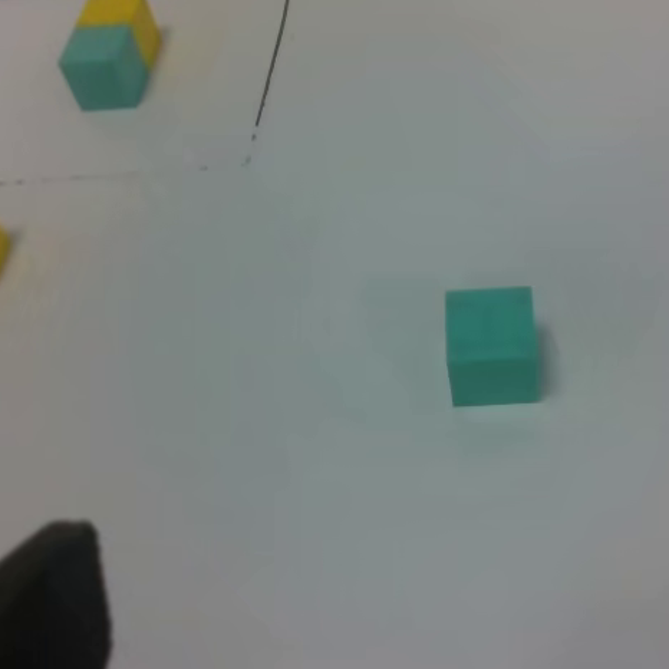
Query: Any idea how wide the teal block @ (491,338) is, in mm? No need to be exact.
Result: I'd say 40 mm.
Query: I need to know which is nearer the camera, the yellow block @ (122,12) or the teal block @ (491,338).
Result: The teal block, I think.
